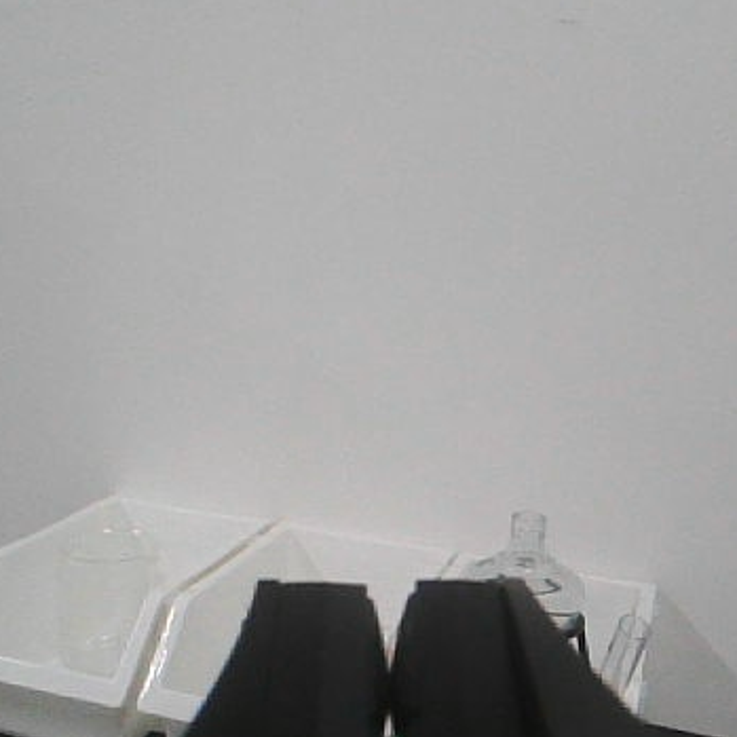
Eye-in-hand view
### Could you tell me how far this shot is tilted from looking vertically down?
80 deg

